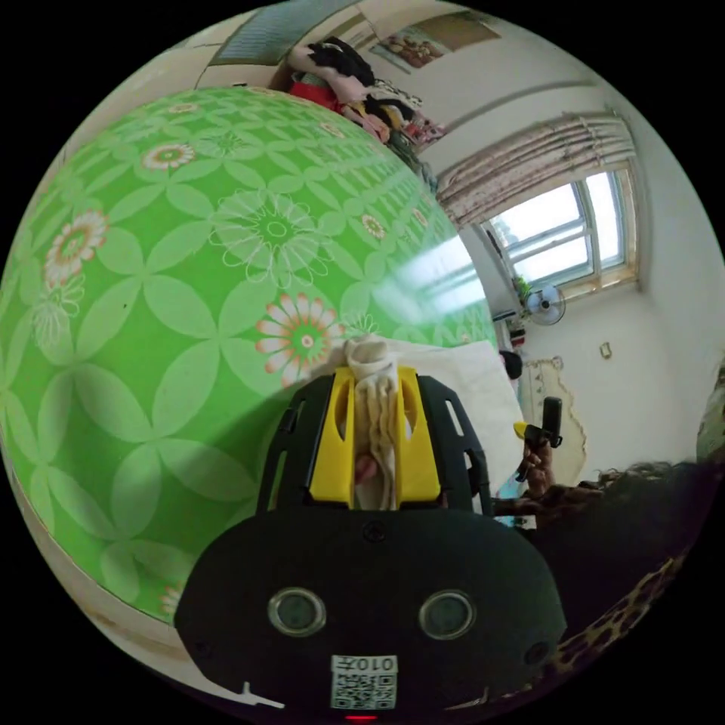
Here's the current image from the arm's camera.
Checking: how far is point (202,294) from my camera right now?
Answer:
110 mm
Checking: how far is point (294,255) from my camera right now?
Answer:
165 mm
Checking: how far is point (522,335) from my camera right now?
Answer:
2470 mm
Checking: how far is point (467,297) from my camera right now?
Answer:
490 mm
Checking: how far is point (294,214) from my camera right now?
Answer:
173 mm
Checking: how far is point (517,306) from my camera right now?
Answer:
2255 mm
